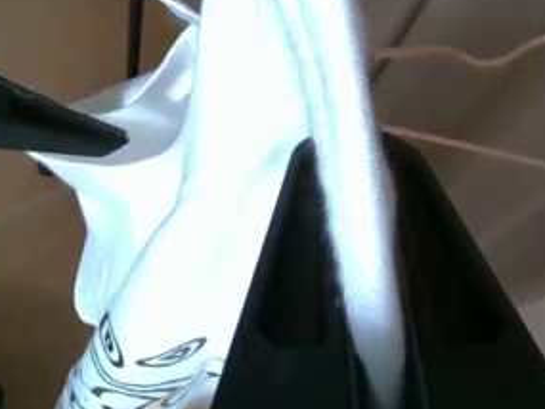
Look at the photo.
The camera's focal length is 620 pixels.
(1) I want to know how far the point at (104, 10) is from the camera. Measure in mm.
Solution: Around 1368 millimeters.
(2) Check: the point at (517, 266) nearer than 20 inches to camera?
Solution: No.
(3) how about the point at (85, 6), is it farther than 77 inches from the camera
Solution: No.
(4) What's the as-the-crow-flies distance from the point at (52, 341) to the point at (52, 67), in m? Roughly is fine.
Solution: Around 0.55 meters.
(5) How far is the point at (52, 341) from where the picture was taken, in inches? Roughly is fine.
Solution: Around 44 inches.
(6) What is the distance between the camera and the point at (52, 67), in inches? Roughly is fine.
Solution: Around 51 inches.
